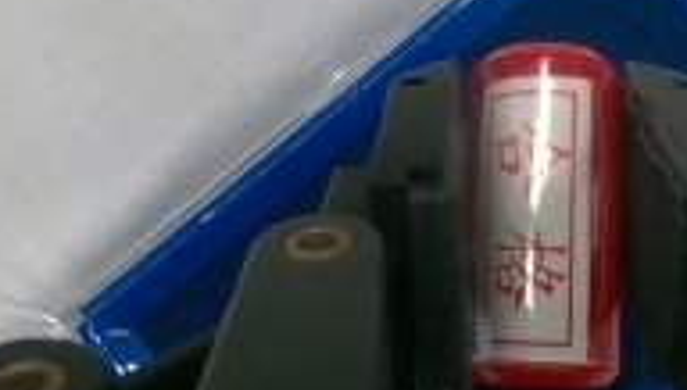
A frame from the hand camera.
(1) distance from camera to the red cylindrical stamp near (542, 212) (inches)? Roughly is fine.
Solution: 4 inches
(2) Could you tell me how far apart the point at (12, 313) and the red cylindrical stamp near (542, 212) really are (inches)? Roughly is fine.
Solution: 5 inches
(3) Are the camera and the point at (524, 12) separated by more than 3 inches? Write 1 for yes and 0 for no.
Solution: 1
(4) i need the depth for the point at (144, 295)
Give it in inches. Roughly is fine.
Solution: 6 inches
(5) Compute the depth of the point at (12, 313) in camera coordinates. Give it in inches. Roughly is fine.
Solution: 7 inches
